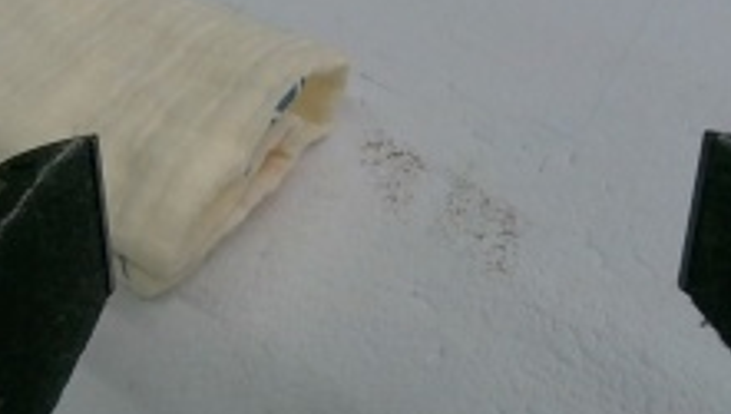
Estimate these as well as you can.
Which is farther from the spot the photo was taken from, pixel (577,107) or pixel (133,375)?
pixel (577,107)

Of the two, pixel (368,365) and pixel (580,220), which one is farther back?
pixel (580,220)

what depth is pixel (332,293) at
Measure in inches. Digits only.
6.8

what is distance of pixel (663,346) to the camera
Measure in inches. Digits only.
6.8

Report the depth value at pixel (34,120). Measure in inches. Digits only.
6.6

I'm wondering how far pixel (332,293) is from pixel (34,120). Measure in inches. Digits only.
3.2

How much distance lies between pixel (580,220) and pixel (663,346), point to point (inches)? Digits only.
1.4

